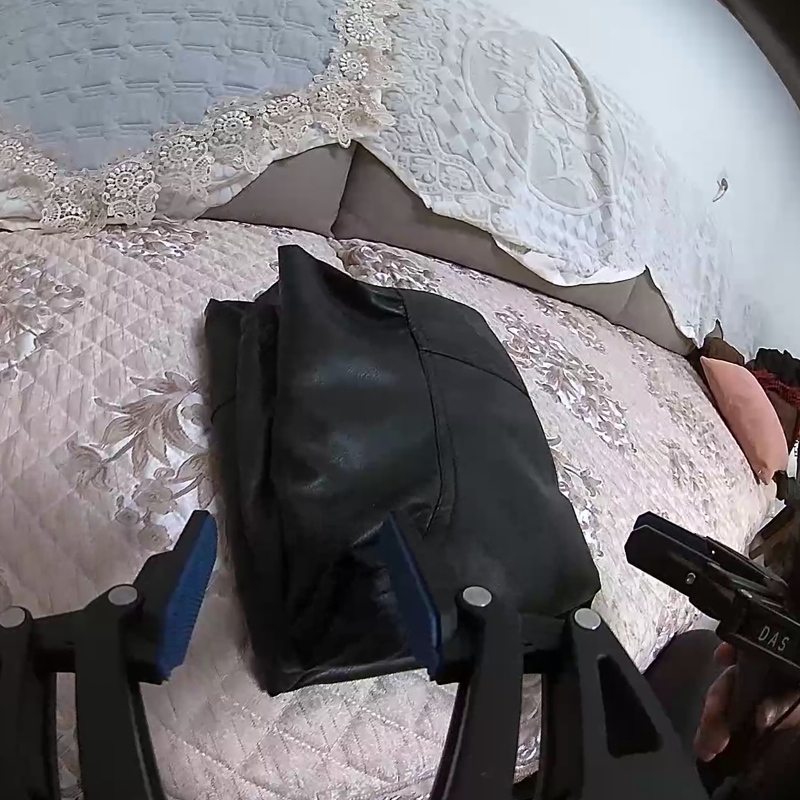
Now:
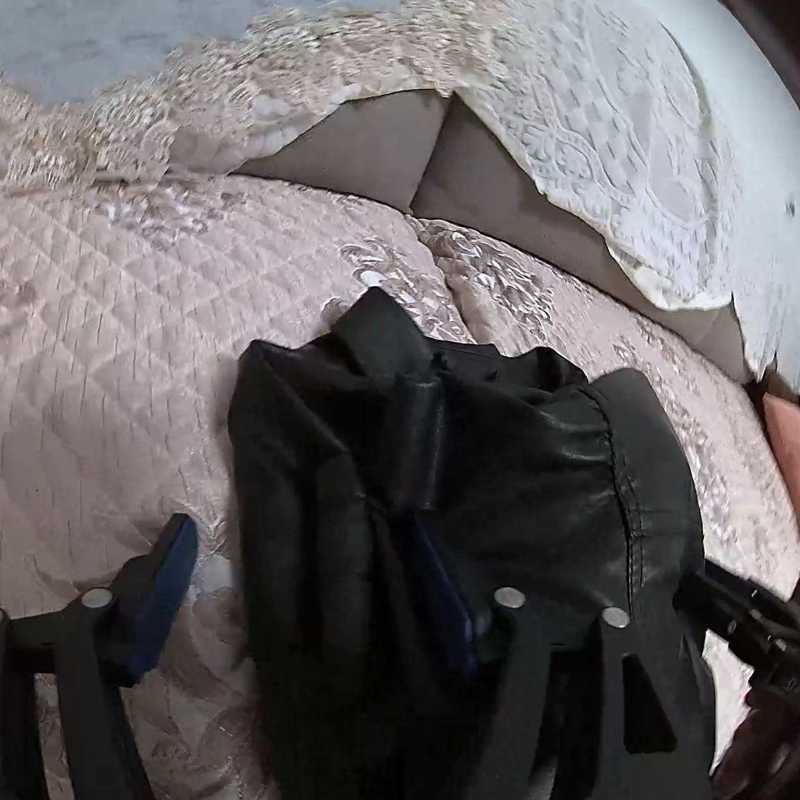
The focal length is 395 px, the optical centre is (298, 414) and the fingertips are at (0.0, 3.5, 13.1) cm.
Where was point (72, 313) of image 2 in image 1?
[109, 301]
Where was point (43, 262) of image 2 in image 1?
[84, 276]
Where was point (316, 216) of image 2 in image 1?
[255, 243]
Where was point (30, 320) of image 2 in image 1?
[84, 304]
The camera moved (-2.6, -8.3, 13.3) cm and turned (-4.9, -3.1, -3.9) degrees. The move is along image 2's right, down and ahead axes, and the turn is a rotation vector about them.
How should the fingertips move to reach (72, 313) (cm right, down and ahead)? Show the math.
In image 1: (109, 301)
Lens distortion: noticeable, but triangulation still works here
Without the rotation = (109, 301) rotated by (4.9, 3.1, 3.9) degrees = (139, 255)
Shift in x = 139 - 72 = 67 px
Pixels from centre = 139 - 298 = -159 px
Depth = (focal length · move right - pixels from centre · move ahead) / shift = (395 · (-2.6) - (-159) · 13.3) / 67 = (-1027 - (-2114.7)) / 67 = 1087.7 / 67 = 16.2 cm
Right of the camera ≈ -10.8 cm
Down from the camera ≈ -4.8 cm
Offset = (right, down, depth) - fingertips = (-10.8, -4.8, 16.2) - (0.0, 3.5, 13.1) = (-10.8, -8.3, 3.1) cm
Would the fingertips close on that exact spot? no
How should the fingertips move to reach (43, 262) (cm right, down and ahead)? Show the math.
In image 1: (84, 276)
Lens distortion: noticeable, but triangulation still works here
Without the rotation = (84, 276) rotated by (4.9, 3.1, 3.9) degrees = (115, 227)
Shift in x = 115 - 43 = 72 px
Pixels from centre = 115 - 298 = -183 px
Depth = (focal length · move right - pixels from centre · move ahead) / shift = (395 · (-2.6) - (-183) · 13.3) / 72 = (-1027 - (-2433.9)) / 72 = 1406.9 / 72 = 19.5 cm
Right of the camera ≈ -15.8 cm
Down from the camera ≈ -9.4 cm
Offset = (right, down, depth) - fingertips = (-15.8, -9.4, 19.5) - (0.0, 3.5, 13.1) = (-15.8, -12.9, 6.4) cm
Would the fingertips close on that exact spot? no
